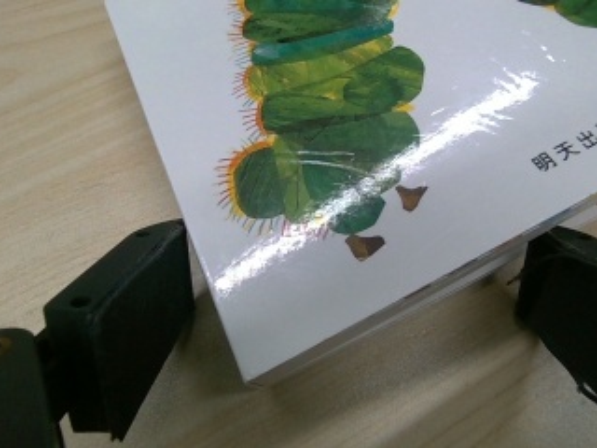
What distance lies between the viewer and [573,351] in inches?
2.87

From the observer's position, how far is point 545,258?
0.254ft

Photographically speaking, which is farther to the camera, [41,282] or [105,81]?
[105,81]

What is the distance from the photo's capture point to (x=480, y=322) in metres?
0.10

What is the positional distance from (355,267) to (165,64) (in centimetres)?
7.0

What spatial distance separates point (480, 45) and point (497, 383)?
7.7cm

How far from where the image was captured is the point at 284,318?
72 mm

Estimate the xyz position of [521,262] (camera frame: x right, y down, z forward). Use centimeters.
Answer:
(5.9, 1.0, 10.3)

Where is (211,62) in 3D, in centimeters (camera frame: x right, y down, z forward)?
(-2.1, -3.9, 9.8)

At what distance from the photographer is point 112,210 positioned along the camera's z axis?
11.7cm

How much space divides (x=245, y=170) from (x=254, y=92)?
0.02 meters

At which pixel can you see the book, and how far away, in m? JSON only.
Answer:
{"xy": [375, 112], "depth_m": 0.084}

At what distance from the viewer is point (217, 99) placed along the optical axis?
94 millimetres

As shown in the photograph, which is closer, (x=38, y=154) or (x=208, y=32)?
(x=208, y=32)

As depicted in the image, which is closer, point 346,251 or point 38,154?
point 346,251

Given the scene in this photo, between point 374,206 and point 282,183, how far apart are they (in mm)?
19

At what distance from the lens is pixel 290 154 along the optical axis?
0.276 feet

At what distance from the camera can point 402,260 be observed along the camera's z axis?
0.237 ft
